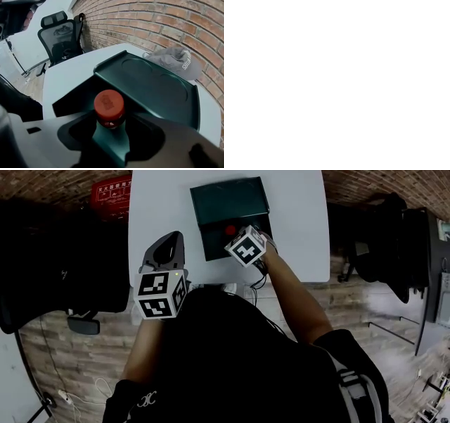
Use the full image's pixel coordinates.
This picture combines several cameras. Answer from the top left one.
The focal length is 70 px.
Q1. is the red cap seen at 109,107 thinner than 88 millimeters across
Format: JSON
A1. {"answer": true}

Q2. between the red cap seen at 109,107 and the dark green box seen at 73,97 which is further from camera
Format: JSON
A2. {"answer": "dark green box"}

